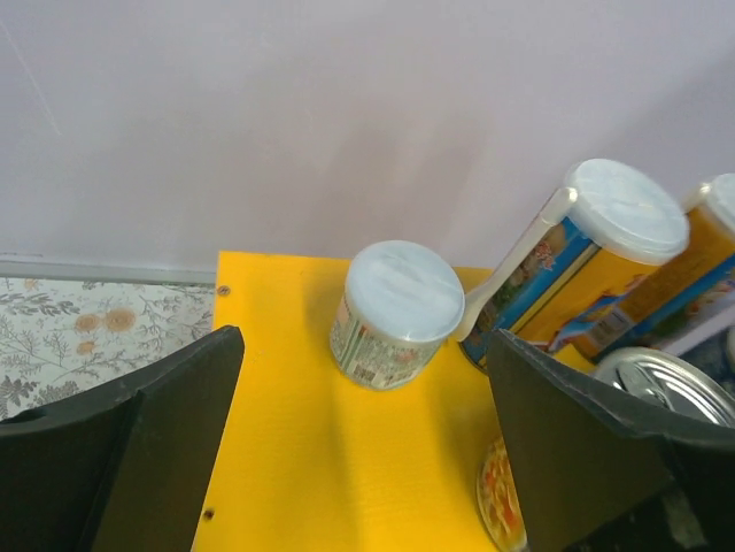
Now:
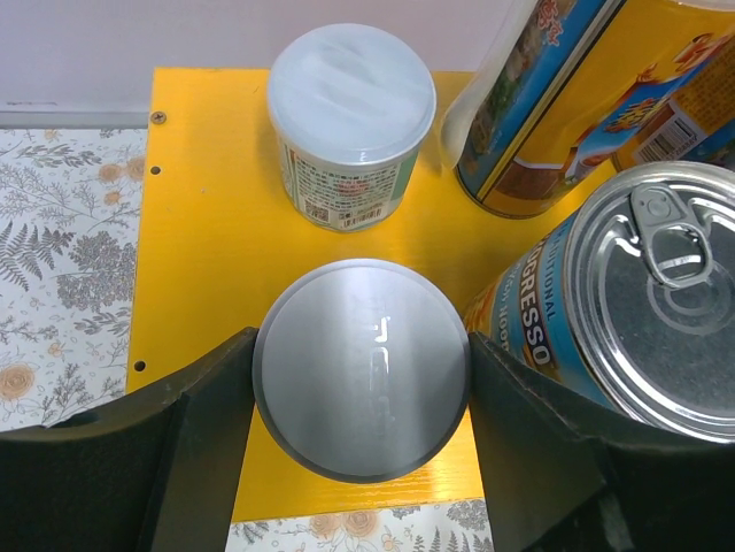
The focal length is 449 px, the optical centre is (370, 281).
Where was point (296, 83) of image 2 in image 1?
[369, 280]
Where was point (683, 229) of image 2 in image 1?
[653, 393]
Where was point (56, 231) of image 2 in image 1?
[18, 380]
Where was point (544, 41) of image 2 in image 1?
[541, 266]
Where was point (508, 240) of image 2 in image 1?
hidden
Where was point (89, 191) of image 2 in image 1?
[61, 340]
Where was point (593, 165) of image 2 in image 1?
[567, 342]
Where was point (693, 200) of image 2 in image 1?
[654, 373]
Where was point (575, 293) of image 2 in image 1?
hidden
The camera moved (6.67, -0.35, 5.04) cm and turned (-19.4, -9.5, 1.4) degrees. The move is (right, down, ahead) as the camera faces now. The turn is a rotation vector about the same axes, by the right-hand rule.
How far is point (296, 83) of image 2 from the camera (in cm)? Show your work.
In image 1: (369, 280)
Lens distortion: small
Corrected for the turn = (369, 280) rotated by (19.4, 9.5, -1.4) degrees = (445, 119)
Disparity in x = 445 - 296 = 149 px
Pixels from centre = 445 - 370 = 75 px
Depth = (focal length * move right - pixels from centre * move ahead) / disparity = (449 * 6.67 - 75 * 5.04) / 149 = (2994.83 - 378) / 149 = 2616.83 / 149 = 17.6 cm
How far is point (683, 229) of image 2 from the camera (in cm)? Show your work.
In image 1: (653, 393)
Lens distortion: small
Corrected for the turn = (653, 393) rotated by (19.4, 9.5, -1.4) degrees = (762, 234)
Disparity in x = 762 - 683 = 79 px
Pixels from centre = 762 - 370 = 392 px
Depth = (focal length * move right - pixels from centre * move ahead) / disparity = (449 * 6.67 - 392 * 5.04) / 79 = (2994.83 - 1975.68) / 79 = 1019.15 / 79 = 12.9 cm
